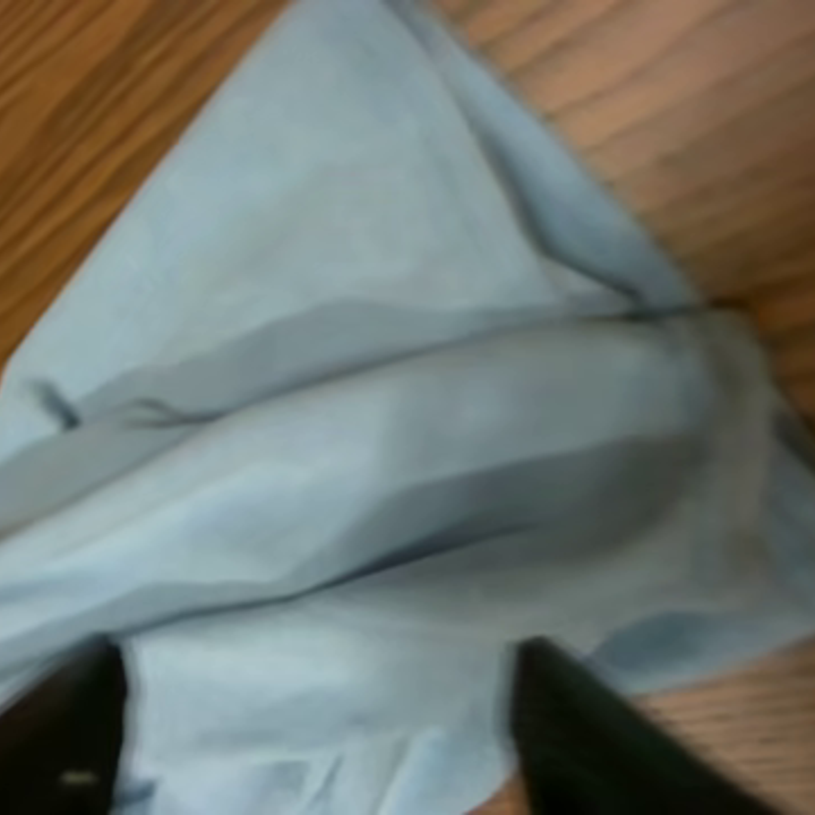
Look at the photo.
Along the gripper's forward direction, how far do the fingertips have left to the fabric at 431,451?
0.075 m
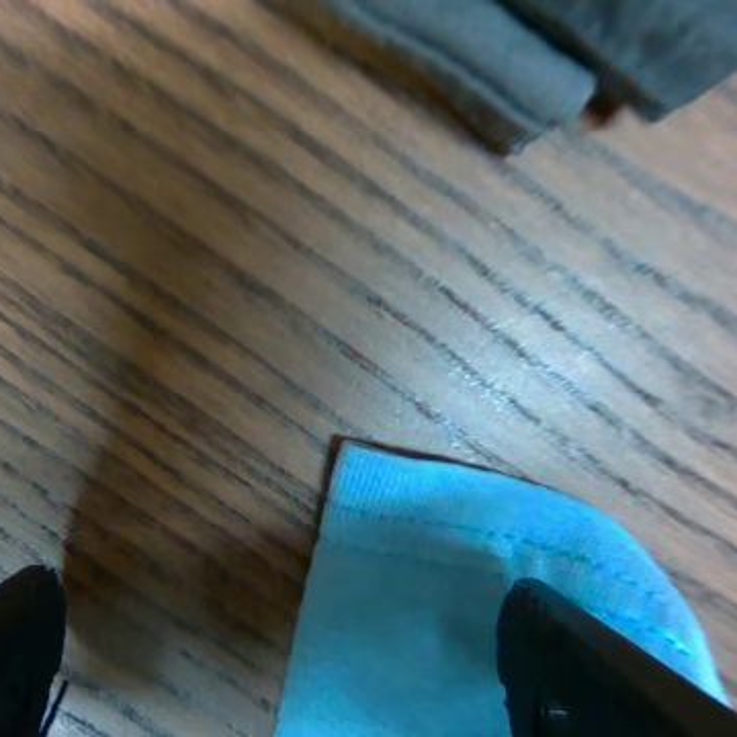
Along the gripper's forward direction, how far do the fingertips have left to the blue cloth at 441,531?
0.010 m
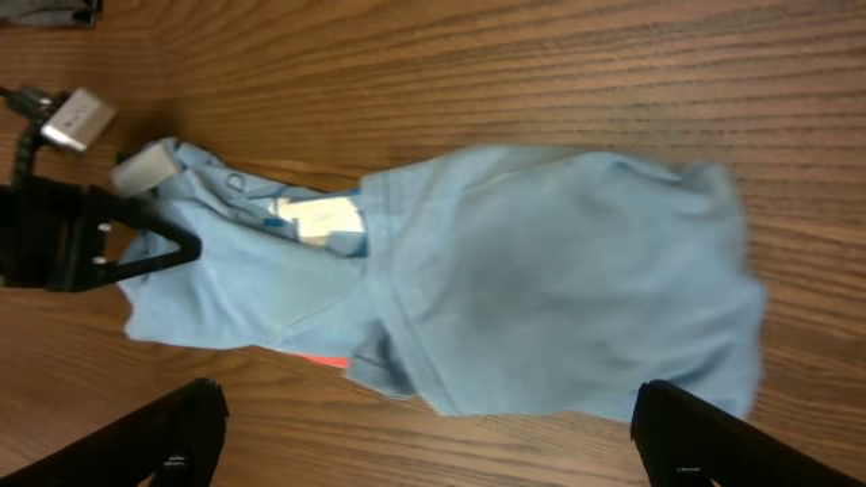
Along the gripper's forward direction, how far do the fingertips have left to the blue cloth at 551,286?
0.148 m
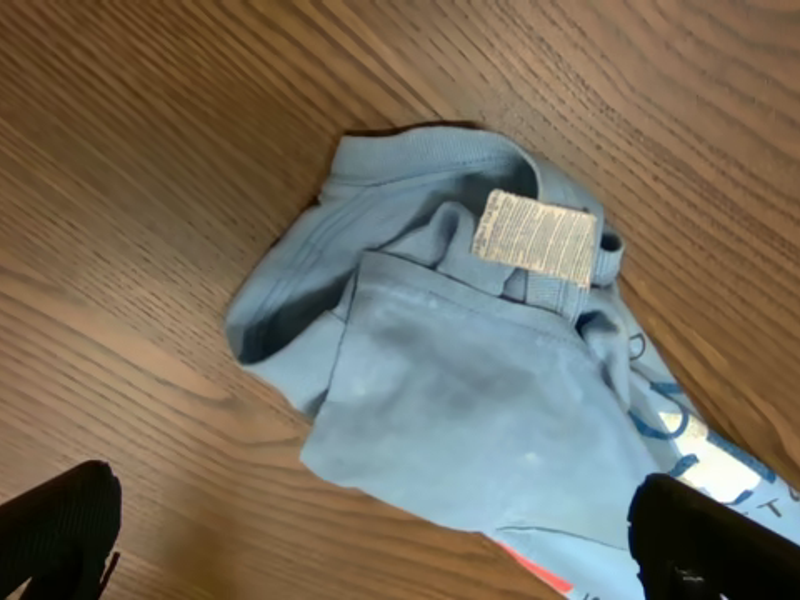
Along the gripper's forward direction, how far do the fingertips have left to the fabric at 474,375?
0.114 m
